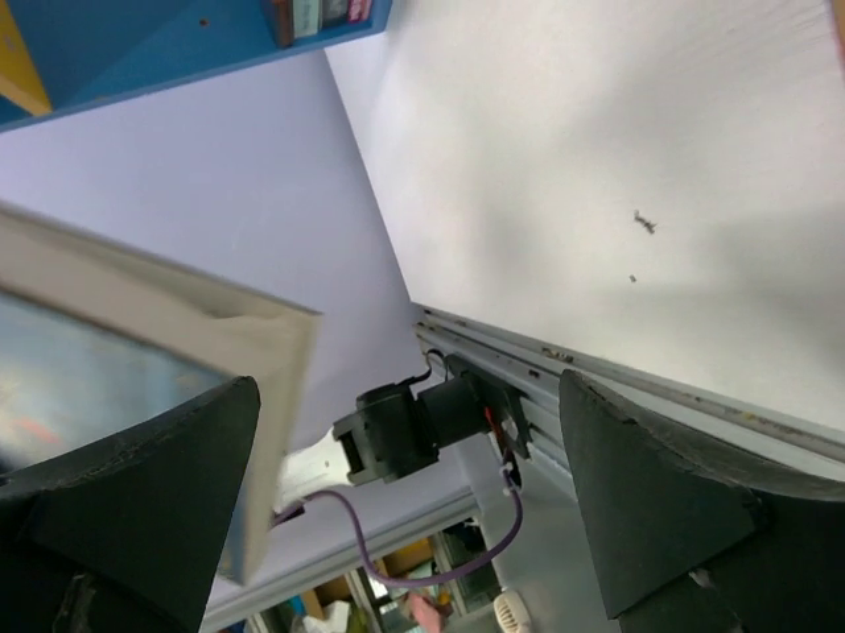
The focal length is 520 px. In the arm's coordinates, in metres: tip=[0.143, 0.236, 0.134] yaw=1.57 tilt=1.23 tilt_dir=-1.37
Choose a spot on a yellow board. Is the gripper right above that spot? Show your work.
Yellow board: at (21, 86)
Where the gripper would land: (741, 269)
Offset right in the image ≈ -0.317 m
Offset up in the image ≈ -0.077 m, after correcting for the viewing angle (in raw pixels, the point is above the landing spot)
Image right, in the arm's axes = (cos(yaw), sin(yaw)) = (cos(1.57), sin(1.57)) = (0.001, 1.000)
Image up, in the arm's axes = (-sin(yaw), cos(yaw)) = (-1.000, 0.001)
Move = offset right × image right + offset up × image up = -0.317 × (0.001, 1.000) + (-0.077) × (-1.000, 0.001) = (0.077, -0.317) m
Target = tip + move = (0.143, 0.236) + (0.077, -0.317) = (0.220, -0.081) m
Distance to move = √(0.077² + (-0.317)²) = 0.326 m
Lined up (within 0.02 m)? 0.326 ≥ 0.02, so no
